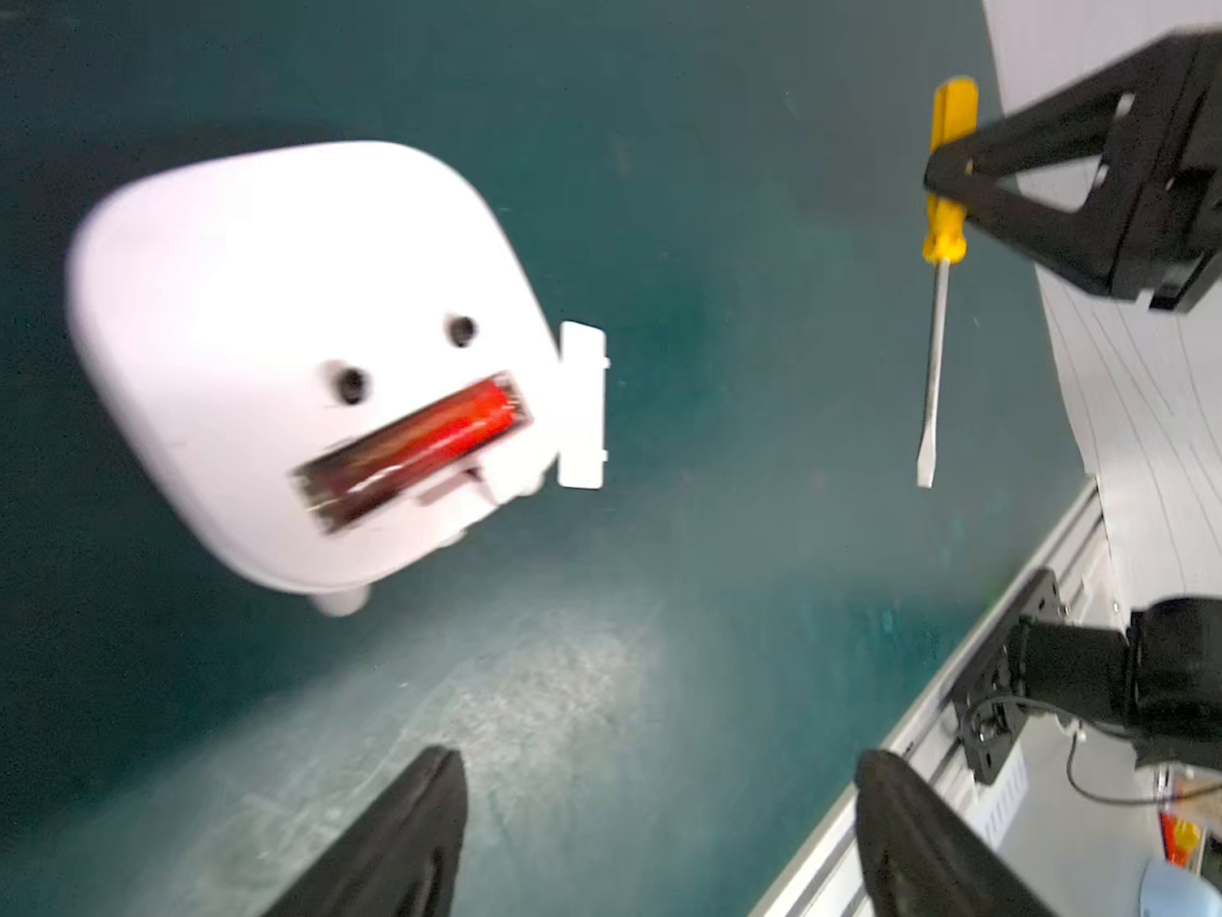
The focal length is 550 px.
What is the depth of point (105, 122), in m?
0.125
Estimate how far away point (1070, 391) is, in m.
0.585
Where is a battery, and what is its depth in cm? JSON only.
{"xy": [367, 472], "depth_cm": 12.1}
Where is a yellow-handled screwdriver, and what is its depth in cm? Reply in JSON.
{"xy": [946, 235], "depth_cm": 23.6}
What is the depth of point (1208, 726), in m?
0.312
